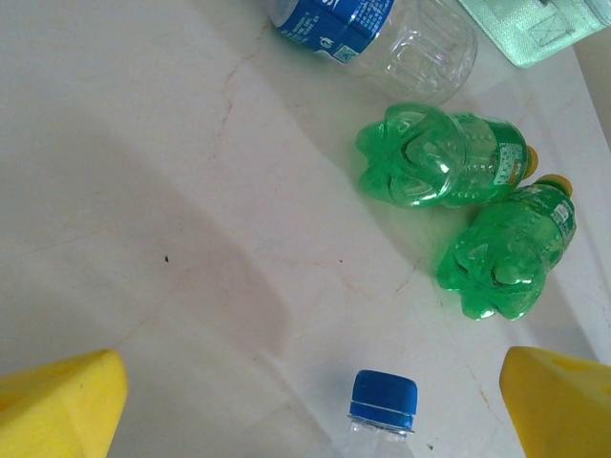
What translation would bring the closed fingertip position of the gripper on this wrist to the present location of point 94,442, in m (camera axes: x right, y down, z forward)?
(-0.049, 0.013, -0.010)

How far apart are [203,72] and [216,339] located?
135 millimetres

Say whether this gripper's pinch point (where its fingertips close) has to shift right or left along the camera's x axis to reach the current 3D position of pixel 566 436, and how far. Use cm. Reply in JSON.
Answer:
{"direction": "right", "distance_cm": 4.8}

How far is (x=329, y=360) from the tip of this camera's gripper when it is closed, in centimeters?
11.4

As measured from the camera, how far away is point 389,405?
0.548 feet

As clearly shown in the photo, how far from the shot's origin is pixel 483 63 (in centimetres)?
36.3

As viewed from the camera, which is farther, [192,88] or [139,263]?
[192,88]

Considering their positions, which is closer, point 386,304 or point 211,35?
point 211,35

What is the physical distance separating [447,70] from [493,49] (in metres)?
0.197

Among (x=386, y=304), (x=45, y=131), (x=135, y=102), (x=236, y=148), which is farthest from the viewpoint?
(x=386, y=304)

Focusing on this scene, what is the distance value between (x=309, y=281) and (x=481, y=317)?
12.4 cm

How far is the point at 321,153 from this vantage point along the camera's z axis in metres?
0.227

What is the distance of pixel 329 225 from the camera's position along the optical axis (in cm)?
21.9

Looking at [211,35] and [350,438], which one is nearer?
[350,438]

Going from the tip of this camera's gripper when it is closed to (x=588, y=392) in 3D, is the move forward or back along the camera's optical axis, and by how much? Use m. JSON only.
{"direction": "back", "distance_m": 0.028}

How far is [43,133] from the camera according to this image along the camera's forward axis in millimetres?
150

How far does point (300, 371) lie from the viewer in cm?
19.0

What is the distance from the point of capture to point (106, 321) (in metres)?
0.148

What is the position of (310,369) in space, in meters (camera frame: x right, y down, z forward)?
(0.002, 0.073, 0.194)

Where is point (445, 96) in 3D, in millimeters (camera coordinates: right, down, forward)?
(92, -87, 246)

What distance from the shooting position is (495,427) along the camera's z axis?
261mm

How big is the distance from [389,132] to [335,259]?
7.7cm

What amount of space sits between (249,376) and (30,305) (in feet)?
0.308

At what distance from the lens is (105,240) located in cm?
15.4

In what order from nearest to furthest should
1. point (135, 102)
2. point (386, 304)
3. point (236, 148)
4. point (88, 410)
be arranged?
1. point (88, 410)
2. point (135, 102)
3. point (236, 148)
4. point (386, 304)

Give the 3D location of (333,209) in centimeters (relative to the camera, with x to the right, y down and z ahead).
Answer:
(1.6, -1.1, 22.3)

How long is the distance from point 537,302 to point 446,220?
0.131 m
